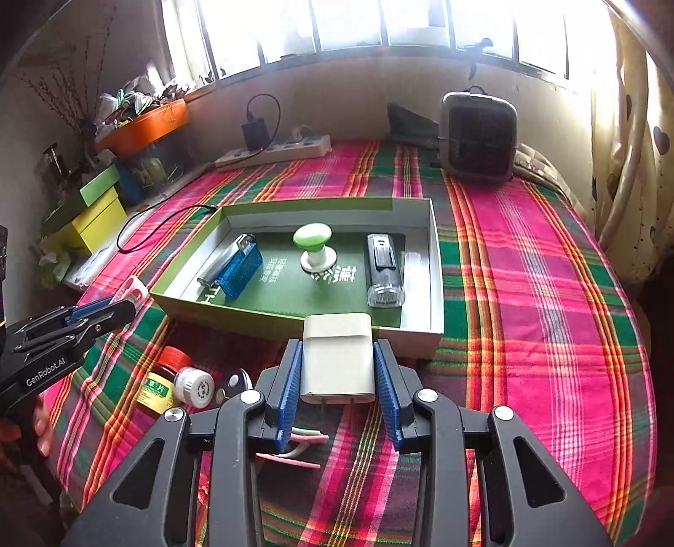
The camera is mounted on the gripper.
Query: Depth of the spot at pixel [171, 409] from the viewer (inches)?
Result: approximately 2.5 inches
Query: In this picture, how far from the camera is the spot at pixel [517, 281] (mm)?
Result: approximately 194 millimeters
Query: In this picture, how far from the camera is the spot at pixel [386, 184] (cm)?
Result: approximately 34.0 centimeters
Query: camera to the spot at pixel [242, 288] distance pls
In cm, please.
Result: approximately 23.1 centimeters
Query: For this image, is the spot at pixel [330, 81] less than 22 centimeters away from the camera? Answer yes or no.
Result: no
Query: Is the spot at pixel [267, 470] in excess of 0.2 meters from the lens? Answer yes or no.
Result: no
